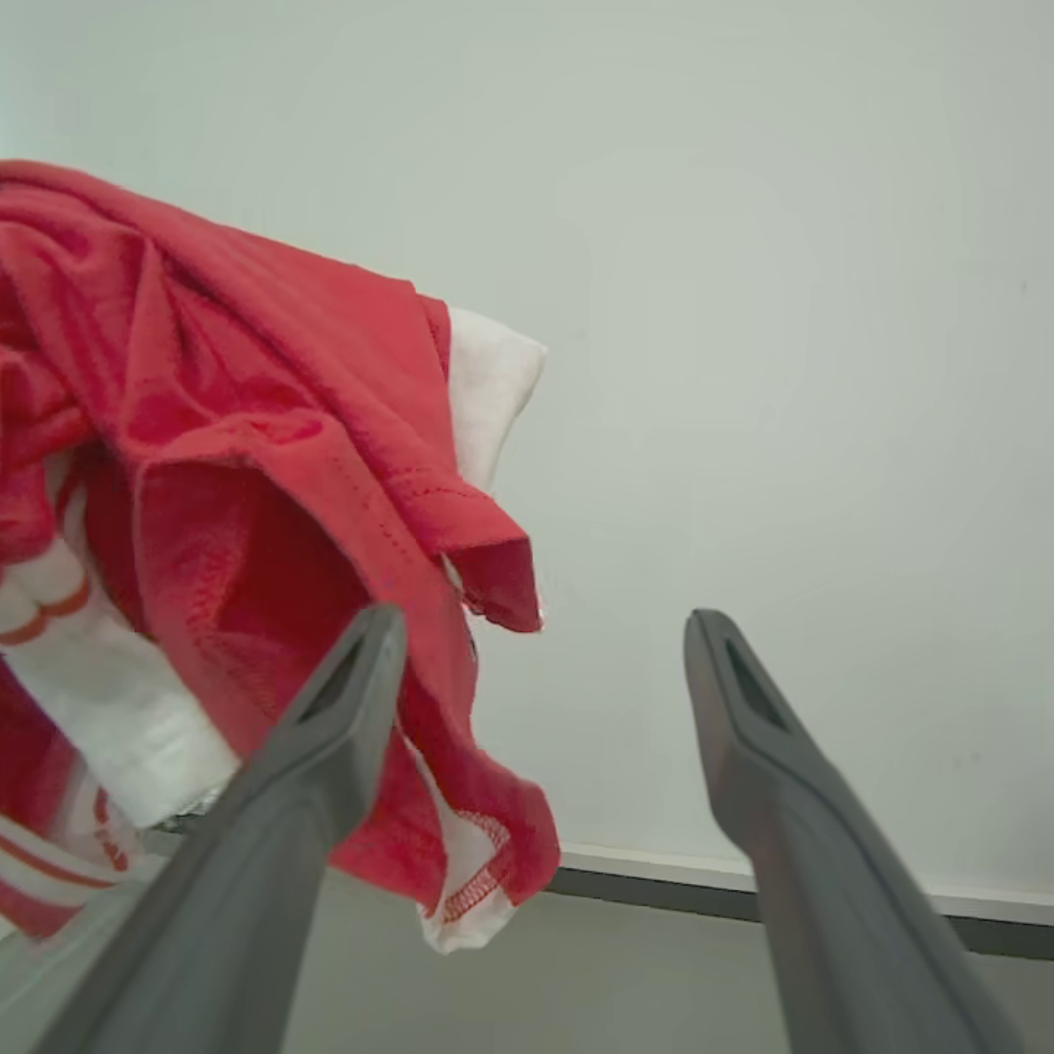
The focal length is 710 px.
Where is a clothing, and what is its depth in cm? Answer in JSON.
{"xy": [91, 412], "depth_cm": 12.7}
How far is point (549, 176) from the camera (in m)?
0.566
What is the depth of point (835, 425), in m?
0.558
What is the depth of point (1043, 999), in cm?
59.9
